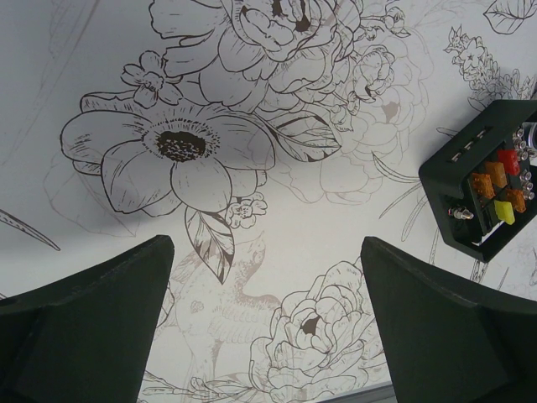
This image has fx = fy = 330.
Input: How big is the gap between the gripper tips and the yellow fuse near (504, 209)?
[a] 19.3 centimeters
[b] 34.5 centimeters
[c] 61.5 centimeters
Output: a
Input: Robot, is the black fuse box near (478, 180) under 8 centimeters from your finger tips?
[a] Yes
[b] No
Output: b
